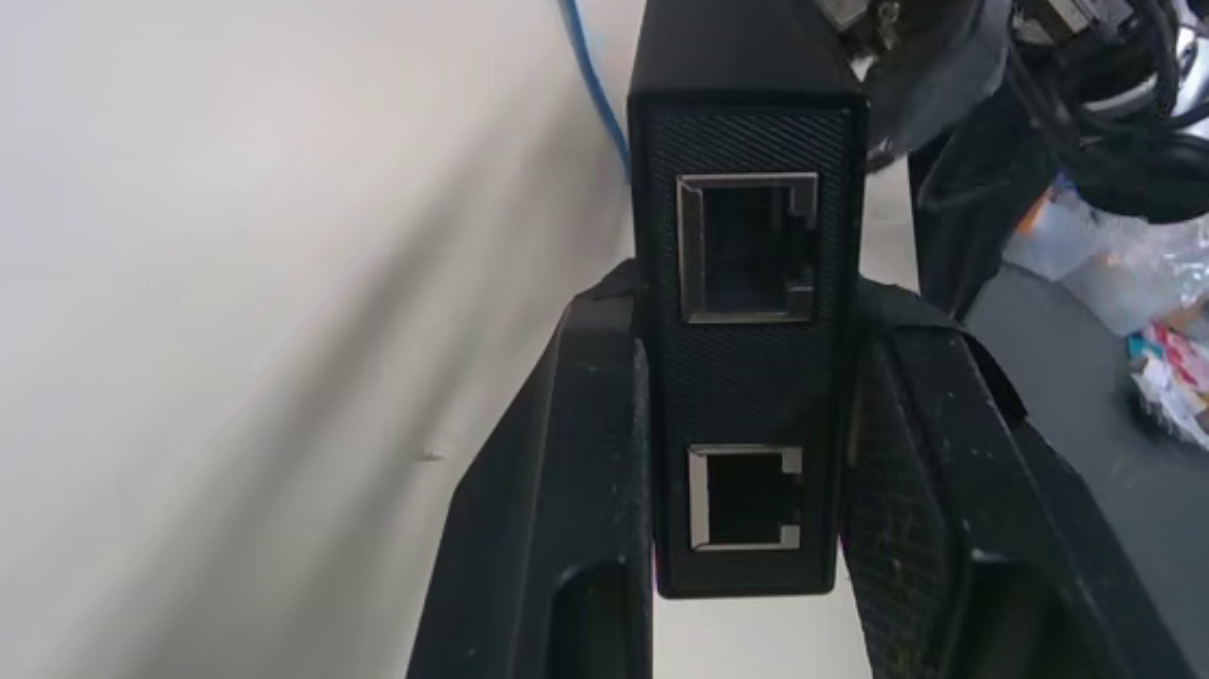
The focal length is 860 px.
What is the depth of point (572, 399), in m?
0.071
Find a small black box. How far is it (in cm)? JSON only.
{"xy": [744, 102], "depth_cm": 7.7}
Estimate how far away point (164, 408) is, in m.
0.189
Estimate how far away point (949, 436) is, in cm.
6.5
